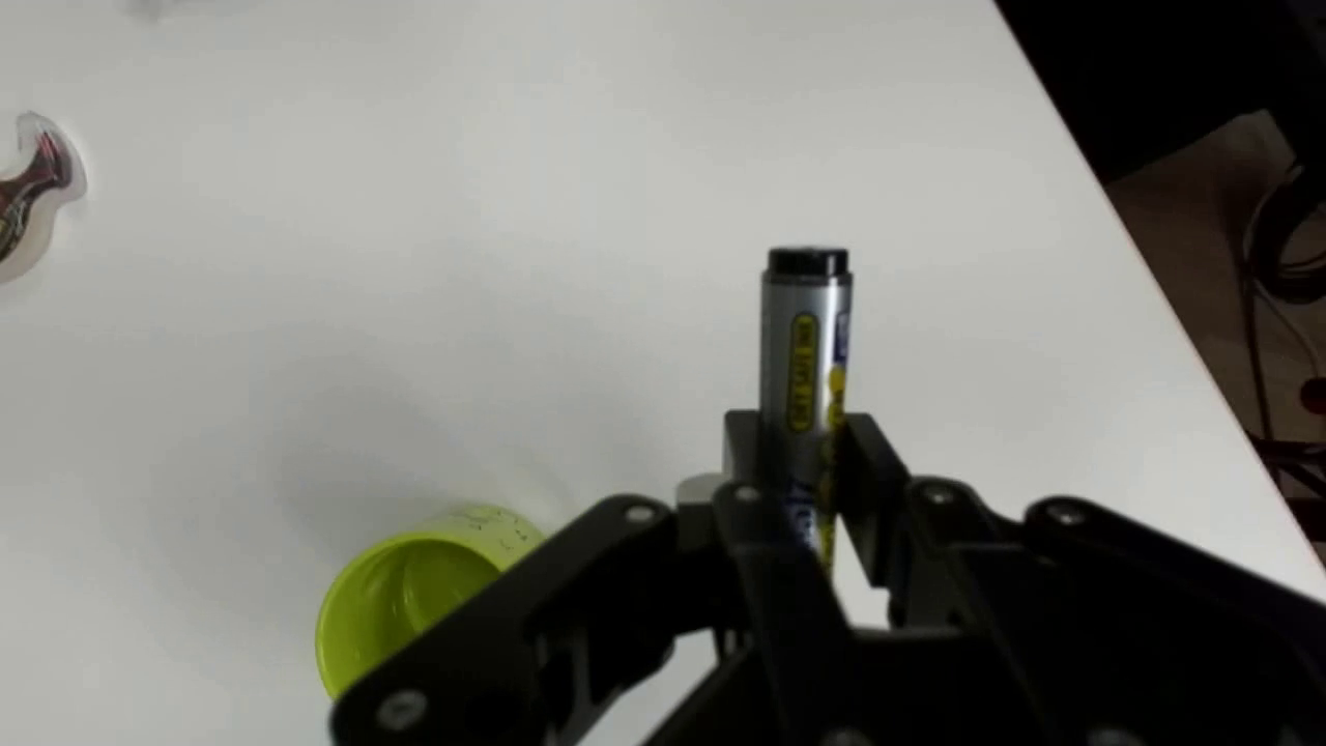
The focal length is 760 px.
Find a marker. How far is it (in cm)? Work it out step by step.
Pixel: (808, 278)
Endpoints: (759, 404), (843, 409)
Size in the image = √((843 − 759)² + (409 − 404)²) = 84 px
Real size ≈ 1.7 cm
Depth = focal length × real size / size in the image = 760 × 1.7 / 84 = 15.4 cm
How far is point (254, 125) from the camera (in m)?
0.40
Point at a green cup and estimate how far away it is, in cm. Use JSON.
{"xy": [426, 568], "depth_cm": 38.4}
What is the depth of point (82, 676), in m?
0.39
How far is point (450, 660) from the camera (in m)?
0.09
